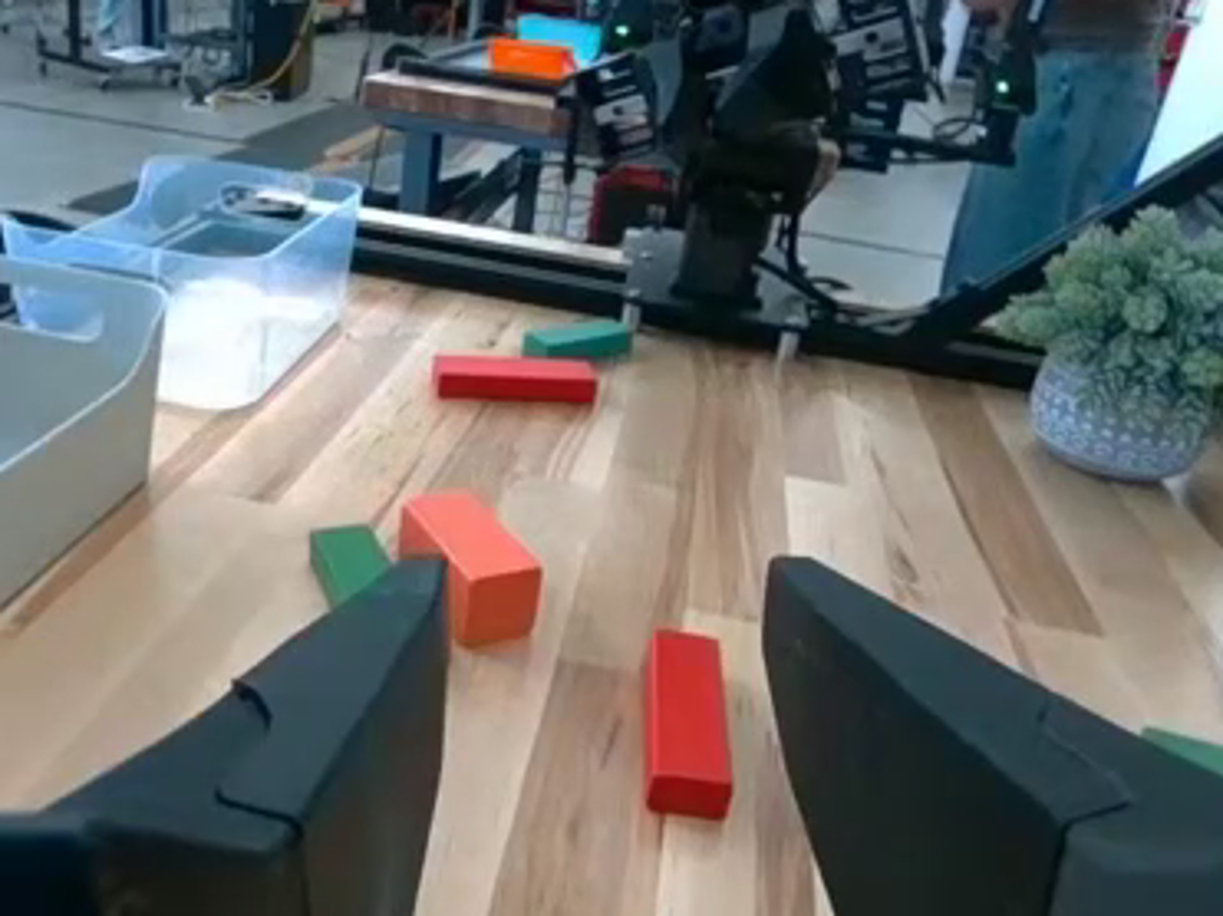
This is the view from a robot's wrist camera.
Q1. Is the red bar more than 2 inches wide, edge to edge?
[A] No
[B] Yes
A1. A

Q2. What's the camera depth reading for the red bar?
[A] 19.8 inches
[B] 13.3 inches
A2. B

